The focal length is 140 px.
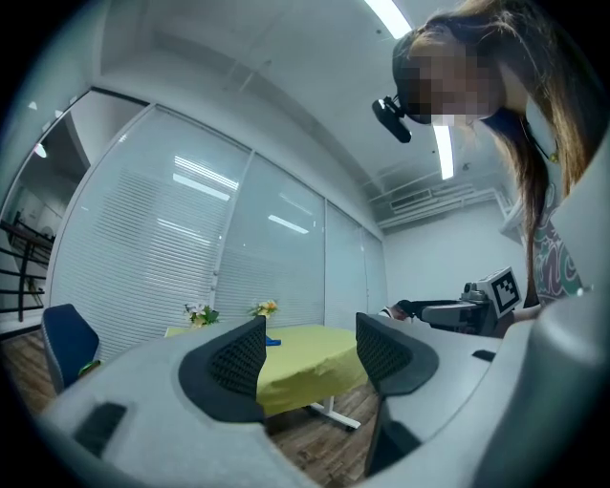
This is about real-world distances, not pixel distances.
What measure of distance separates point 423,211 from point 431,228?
0.56 meters

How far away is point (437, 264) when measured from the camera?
227.7 centimetres

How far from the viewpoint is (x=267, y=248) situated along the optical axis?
1.16m

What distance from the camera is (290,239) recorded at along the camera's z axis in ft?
4.41

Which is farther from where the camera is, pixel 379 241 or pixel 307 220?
pixel 379 241

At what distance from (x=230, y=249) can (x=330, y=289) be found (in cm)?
111.1

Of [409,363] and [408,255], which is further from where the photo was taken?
[408,255]

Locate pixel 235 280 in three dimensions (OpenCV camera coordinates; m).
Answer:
(-0.483, 0.253, 0.939)

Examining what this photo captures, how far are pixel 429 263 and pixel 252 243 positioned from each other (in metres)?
3.26

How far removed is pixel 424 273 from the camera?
2.41 metres

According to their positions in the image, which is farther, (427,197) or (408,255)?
(408,255)

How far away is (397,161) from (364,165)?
611 millimetres

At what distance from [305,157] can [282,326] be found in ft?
6.55

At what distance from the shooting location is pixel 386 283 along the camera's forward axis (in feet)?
9.43

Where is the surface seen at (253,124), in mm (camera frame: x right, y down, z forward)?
(-574, -1323, 1288)

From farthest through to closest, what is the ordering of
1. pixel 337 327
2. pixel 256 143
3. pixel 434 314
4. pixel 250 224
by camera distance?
pixel 337 327 > pixel 256 143 > pixel 250 224 > pixel 434 314

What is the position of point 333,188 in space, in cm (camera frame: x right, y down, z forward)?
(42.6, -84.7, 209.3)

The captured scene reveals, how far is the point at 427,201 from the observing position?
2.25 meters

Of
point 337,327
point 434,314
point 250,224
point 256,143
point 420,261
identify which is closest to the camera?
point 434,314

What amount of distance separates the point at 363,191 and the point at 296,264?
8.460 feet

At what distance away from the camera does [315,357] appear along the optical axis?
1.745 ft

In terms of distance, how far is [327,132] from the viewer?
1.97 meters

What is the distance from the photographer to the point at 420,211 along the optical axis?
2.41 meters
